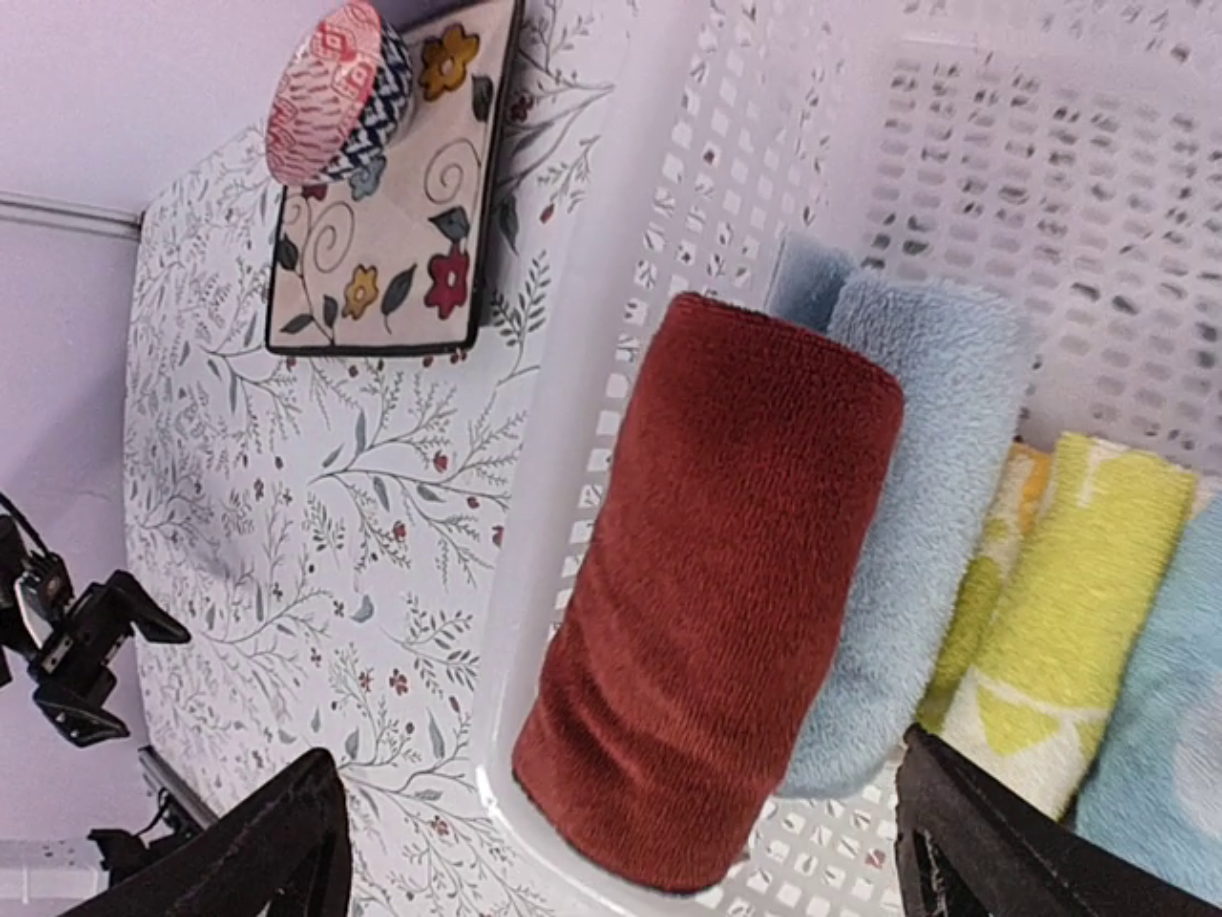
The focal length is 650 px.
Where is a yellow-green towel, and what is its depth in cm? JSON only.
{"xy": [1033, 702], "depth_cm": 14.2}
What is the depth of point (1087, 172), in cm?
17.5
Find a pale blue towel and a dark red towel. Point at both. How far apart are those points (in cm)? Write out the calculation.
Pale blue towel: pixel (951, 342), depth ≈ 14.9 cm
Dark red towel: pixel (690, 658), depth ≈ 13.6 cm
Difference in the image plane ≈ 10.0 cm
Depth difference = 14.9 − 13.6 = 1.3 cm
Distance = √(difference in the image plane² + depth difference²) = √(10.0² + 1.3²) = 10.1 cm
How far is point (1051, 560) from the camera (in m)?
0.145
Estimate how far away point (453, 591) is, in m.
0.332
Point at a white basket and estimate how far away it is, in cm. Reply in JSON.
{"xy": [1024, 148], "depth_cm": 18.8}
